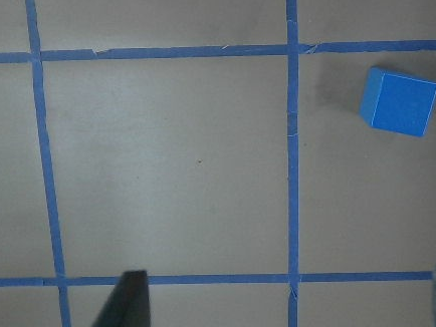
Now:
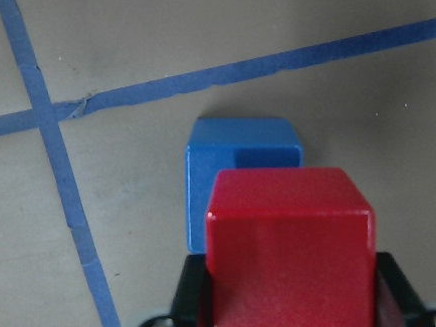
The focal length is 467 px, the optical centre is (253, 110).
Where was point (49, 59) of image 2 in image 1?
[304, 20]
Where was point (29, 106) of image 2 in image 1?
[286, 43]
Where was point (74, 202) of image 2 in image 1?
[294, 99]
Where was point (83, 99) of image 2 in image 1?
[315, 44]
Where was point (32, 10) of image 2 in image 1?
out of view
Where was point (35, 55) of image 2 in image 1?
[297, 17]
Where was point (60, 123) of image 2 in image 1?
[299, 55]
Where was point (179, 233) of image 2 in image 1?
[345, 128]
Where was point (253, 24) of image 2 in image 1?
[414, 22]
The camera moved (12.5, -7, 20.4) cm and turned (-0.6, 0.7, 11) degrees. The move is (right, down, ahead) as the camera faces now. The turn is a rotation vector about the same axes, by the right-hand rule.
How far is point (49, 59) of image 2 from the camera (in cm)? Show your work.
Same point in image 1: (304, 20)
Lens distortion: small
Corrected for the turn = (304, 20) rotated by (0.6, -0.7, -11) degrees = (280, 7)
Disparity in x = 280 - 49 = 231 px
Pixels from centre = 280 - 253 = 27 px
Depth = (focal length * move right - pixels from centre * move ahead) / disparity = (467 * 12.5 - 27 * 20.4) / 231 = (5837.5 - 550.8) / 231 = 5286.7 / 231 = 22.9 cm
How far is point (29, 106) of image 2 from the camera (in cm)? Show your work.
Same point in image 1: (286, 43)
Lens distortion: small
Corrected for the turn = (286, 43) rotated by (0.6, -0.7, -11) degrees = (266, 34)
Disparity in x = 266 - 29 = 237 px
Pixels from centre = 266 - 253 = 13 px
Depth = (focal length * move right - pixels from centre * move ahead) / disparity = (467 * 12.5 - 13 * 20.4) / 237 = (5837.5 - 265.2) / 237 = 5572.3 / 237 = 23.5 cm
